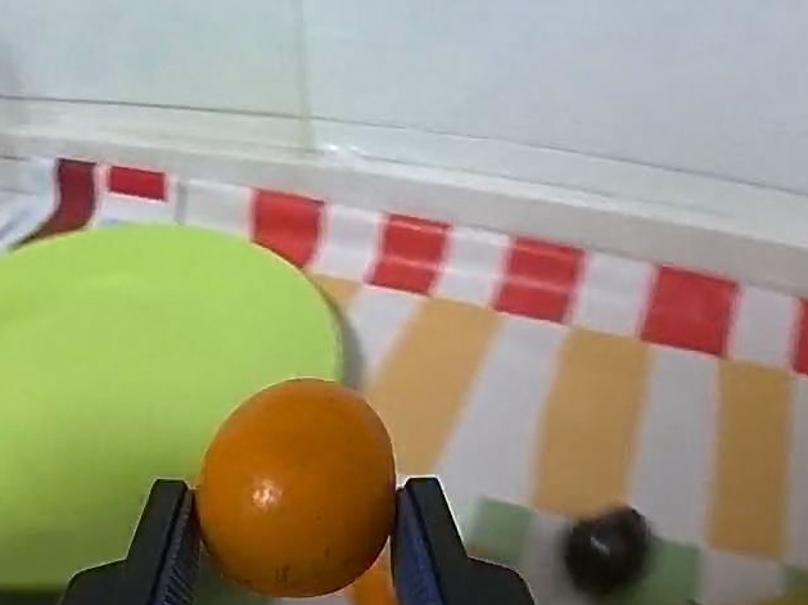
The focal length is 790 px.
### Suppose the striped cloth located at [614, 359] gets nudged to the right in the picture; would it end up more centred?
no

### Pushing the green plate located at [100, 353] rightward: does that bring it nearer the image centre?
yes

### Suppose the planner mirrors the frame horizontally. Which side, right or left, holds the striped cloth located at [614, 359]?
left

